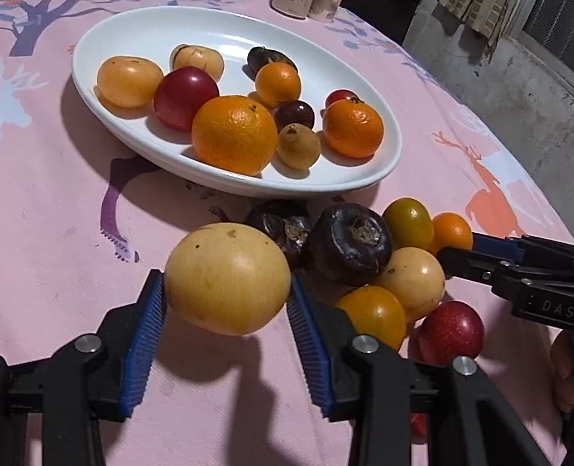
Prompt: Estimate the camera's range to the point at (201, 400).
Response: approx. 123 millimeters

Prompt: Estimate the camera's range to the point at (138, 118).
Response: approx. 193 millimeters

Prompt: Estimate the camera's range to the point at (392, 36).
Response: approx. 1562 millimeters

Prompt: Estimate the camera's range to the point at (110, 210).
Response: approx. 154 millimeters

